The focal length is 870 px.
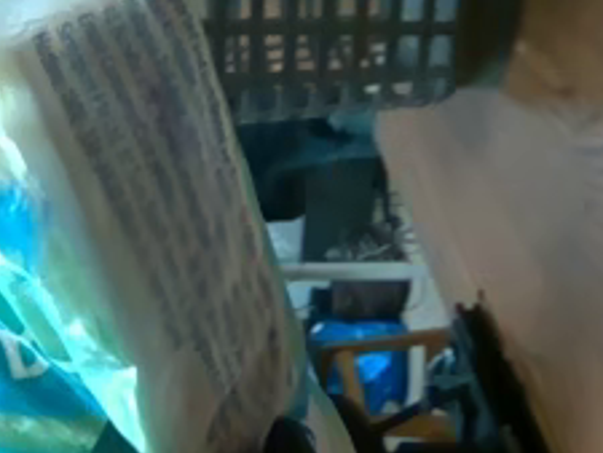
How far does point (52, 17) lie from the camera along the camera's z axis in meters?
0.072

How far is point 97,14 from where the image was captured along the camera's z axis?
0.075 meters

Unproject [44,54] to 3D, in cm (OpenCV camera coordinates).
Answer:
(-2.2, -1.4, 7.0)

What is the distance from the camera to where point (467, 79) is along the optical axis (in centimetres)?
60.8

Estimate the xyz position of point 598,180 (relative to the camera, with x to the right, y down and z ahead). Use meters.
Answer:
(0.159, -0.026, 0.479)

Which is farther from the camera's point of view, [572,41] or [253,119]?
[253,119]

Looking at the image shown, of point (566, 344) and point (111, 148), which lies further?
point (566, 344)

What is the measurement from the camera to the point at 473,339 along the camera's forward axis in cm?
63.4

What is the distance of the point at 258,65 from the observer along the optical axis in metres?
0.567

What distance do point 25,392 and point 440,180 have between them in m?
0.690

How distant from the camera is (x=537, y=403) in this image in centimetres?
56.3

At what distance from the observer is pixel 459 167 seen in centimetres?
71.3

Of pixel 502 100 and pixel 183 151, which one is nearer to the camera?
pixel 183 151

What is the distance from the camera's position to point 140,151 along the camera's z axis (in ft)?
0.255

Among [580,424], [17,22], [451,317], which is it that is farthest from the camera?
[451,317]

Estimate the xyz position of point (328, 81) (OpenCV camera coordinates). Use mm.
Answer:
(17, -98, 584)

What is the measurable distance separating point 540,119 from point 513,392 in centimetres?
17.8

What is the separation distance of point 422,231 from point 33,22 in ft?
2.499

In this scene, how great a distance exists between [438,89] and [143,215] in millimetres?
546

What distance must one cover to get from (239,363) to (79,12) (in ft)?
0.125

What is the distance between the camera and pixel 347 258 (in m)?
3.738

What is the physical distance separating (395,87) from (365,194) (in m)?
3.073

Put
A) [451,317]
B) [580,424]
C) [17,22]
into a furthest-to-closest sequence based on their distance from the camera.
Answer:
[451,317], [580,424], [17,22]
